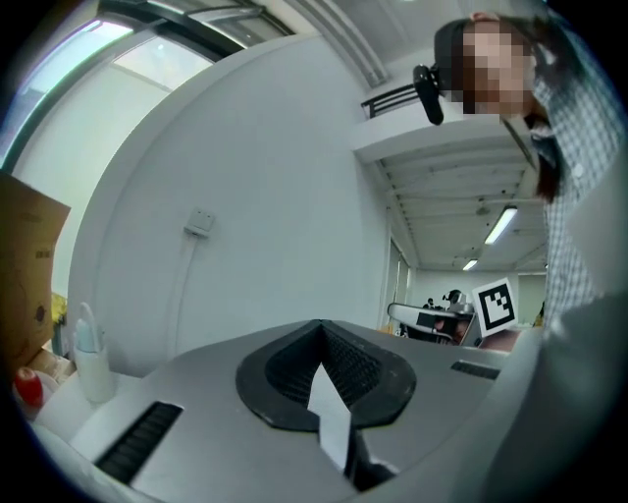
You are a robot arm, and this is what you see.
- If I drew a straight line from the point at (235, 211) to the point at (369, 116), how long would it be, in cm? Digits only.
= 240.0
- At what distance from the camera does the point at (194, 320) appear, in cm? Digits only.
= 38.0
- From this vantage point, how far off is the point at (230, 302), in cm? Digits only.
= 47.9
- Is distance camera to the point at (369, 116) smaller than 100 cm? Return a boolean.
= False
- Less than 48 cm from the camera: is that where the point at (310, 204) is? Return a boolean.
= False
- In terms of depth, which comes first from the camera: the point at (436, 182) or the point at (236, 149)?
= point at (236, 149)
- For the log: distance between the point at (436, 182) and the point at (194, 320), in cm? Digits only.
= 256.1
- Can you tell how far the point at (235, 211) is from the camera, in cm? Digits only.
= 50.5
